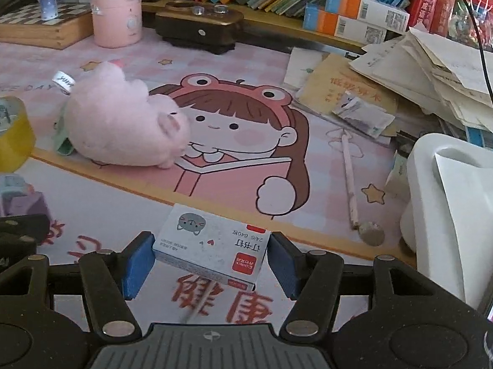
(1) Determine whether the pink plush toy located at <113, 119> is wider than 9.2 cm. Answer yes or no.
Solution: no
